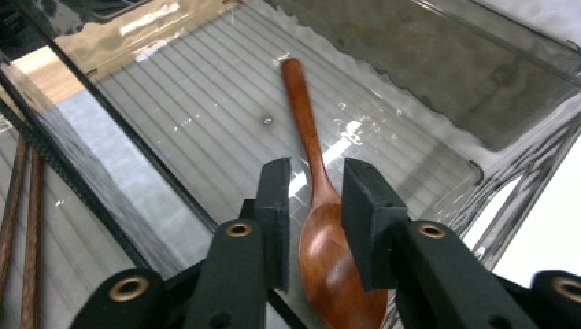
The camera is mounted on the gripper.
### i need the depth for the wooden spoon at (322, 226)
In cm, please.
15.6 centimetres or so.

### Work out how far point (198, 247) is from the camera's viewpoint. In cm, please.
The depth is 16.4 centimetres.

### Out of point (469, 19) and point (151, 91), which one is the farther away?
Point (151, 91) sits farther back.

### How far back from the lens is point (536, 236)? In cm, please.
Close to 17.2 centimetres.

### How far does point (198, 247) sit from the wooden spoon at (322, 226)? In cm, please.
Approximately 7.0 centimetres.

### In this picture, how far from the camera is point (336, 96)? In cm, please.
Estimated at 21.7 centimetres.

